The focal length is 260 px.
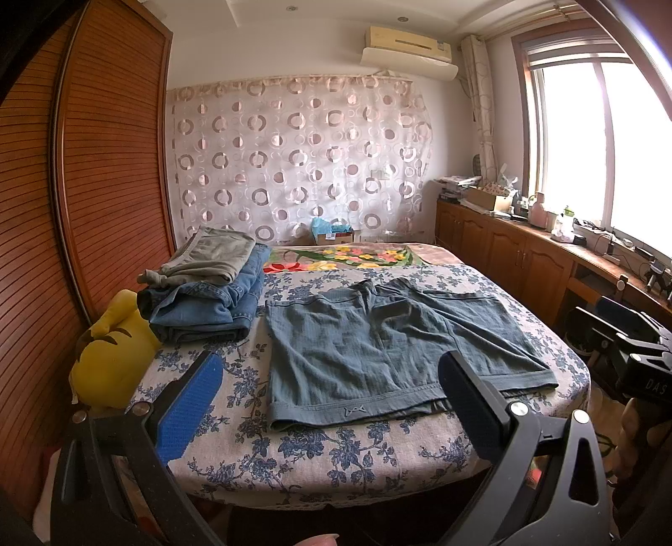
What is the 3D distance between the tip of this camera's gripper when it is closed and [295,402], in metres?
0.160

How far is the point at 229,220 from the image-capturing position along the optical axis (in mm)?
1988

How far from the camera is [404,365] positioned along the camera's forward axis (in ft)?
1.022

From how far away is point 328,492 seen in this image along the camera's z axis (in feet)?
0.584

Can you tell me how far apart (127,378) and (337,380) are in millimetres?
417

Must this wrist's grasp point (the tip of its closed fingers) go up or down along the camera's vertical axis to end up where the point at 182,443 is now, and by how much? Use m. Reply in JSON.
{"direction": "down", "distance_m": 0.020}

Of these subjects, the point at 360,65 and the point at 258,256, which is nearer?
the point at 258,256

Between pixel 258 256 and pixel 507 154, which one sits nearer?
pixel 258 256

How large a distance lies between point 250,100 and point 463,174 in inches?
76.67

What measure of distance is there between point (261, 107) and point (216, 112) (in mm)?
372

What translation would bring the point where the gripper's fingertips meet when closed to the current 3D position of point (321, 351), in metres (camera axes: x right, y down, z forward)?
(-0.010, 0.054, 0.199)

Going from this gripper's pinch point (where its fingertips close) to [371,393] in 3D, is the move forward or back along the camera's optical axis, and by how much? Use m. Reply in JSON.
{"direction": "forward", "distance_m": 0.142}

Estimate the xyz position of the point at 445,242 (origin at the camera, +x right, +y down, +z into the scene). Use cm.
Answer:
(100.3, -35.0, 209.0)

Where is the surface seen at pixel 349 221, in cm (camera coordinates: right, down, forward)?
(16.3, -51.7, 214.2)

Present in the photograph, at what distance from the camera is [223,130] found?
167.7 cm

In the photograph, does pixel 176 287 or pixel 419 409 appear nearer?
pixel 419 409

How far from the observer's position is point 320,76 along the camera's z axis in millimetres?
1598

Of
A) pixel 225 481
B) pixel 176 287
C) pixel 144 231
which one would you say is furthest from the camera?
pixel 144 231

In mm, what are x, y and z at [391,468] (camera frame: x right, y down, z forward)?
(56, 168, 188)

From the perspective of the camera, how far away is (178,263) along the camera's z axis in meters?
0.362

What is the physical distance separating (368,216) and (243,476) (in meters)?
2.128

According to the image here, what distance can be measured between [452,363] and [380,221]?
217.1 centimetres

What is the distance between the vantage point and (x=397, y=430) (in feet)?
0.751

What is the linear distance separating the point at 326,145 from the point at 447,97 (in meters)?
1.239

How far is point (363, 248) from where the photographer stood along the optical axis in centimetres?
153.2

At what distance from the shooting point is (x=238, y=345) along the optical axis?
35.5 centimetres

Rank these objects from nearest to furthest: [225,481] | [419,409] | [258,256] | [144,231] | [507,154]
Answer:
[225,481] → [419,409] → [258,256] → [144,231] → [507,154]
